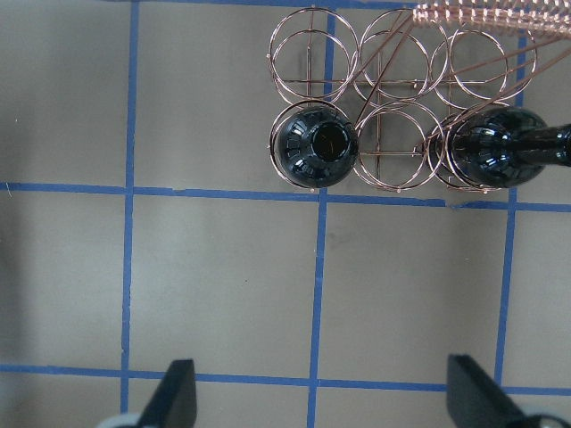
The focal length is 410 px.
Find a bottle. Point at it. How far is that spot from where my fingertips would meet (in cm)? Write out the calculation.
Where the fingertips would meet: at (318, 366), depth ≈ 16.0 cm
Bottle: at (316, 143), depth ≈ 26.2 cm
Ahead = object depth - fingertip depth = 26.2 - 16.0 = 10.2 cm
Right of the fingertips ≈ 0.5 cm
Down from the fingertips ≈ -10.4 cm
Distance = √(ahead² + right² + down²) = √(10.2² + 0.5² + (-10.4)²) = 14.6 cm
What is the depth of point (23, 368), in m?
0.533
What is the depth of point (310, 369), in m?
0.530
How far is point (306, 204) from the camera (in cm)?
51.7
